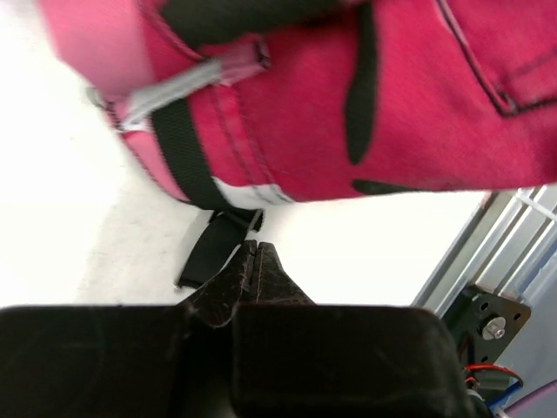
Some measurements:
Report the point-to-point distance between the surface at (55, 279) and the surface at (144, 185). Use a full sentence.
Measured point to point, the surface at (55, 279) and the surface at (144, 185) are 5.5cm apart.
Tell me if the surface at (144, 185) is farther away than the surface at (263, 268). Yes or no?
yes
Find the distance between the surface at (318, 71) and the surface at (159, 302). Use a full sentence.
The straight-line distance between the surface at (318, 71) and the surface at (159, 302) is 12.6cm.
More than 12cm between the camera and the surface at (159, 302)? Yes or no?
yes
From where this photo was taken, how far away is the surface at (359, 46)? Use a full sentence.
The range from the camera to the surface at (359, 46) is 7.3cm.
